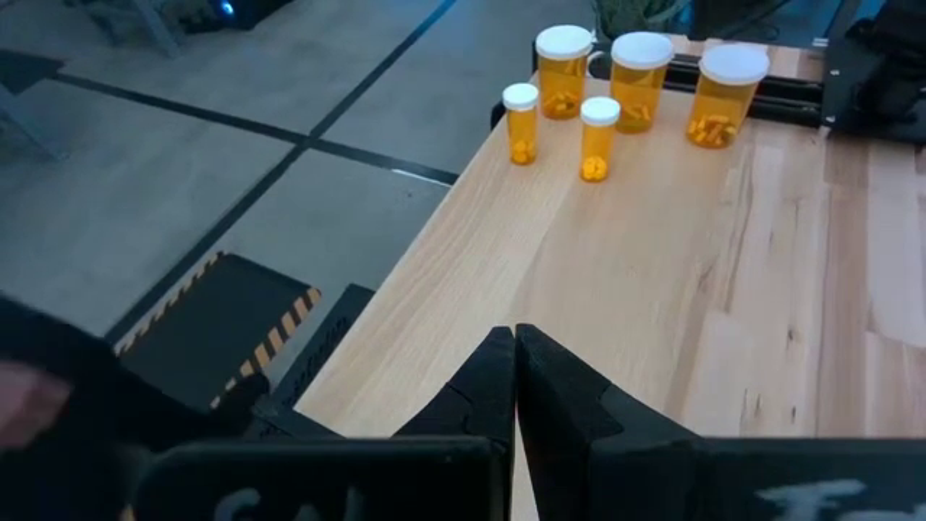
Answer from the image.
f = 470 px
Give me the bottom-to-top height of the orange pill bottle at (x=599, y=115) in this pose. Approx. 0.061 m.
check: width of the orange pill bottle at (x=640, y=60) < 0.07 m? Yep.
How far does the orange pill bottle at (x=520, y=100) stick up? Approx. 0.061 m.
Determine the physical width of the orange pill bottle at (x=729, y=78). Approx. 0.042 m.
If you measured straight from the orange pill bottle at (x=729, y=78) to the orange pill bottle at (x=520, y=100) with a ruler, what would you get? Approx. 0.148 m.
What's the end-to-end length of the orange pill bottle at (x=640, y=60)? Approx. 0.076 m.
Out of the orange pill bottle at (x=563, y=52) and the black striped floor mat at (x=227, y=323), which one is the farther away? The black striped floor mat.
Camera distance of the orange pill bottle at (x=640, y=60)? Approx. 0.350 m.
